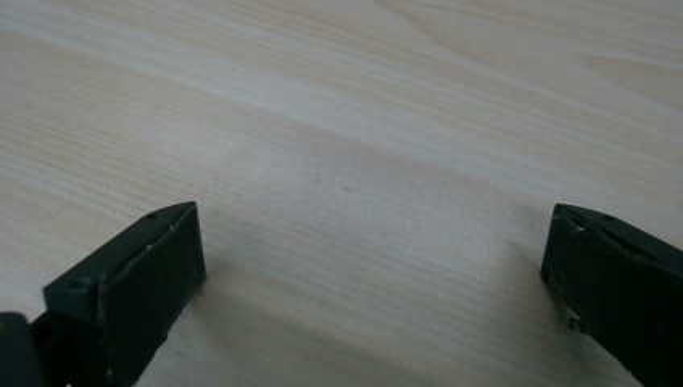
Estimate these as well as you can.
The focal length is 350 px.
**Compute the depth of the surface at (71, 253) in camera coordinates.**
About 4.1 inches

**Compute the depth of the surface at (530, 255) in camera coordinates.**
About 4.1 inches

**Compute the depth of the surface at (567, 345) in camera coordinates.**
About 3.6 inches

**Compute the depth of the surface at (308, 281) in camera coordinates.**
About 4.0 inches

